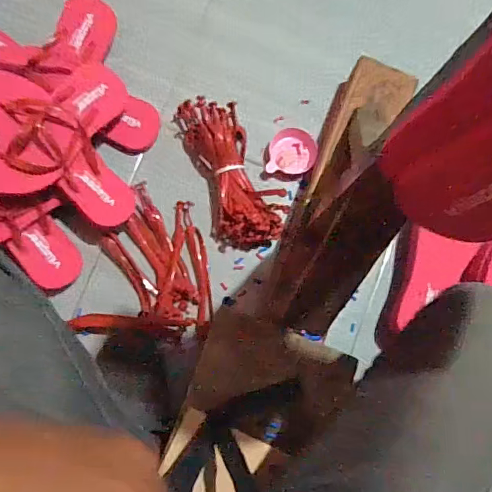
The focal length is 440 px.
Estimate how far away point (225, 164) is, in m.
0.623
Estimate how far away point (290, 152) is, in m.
0.676
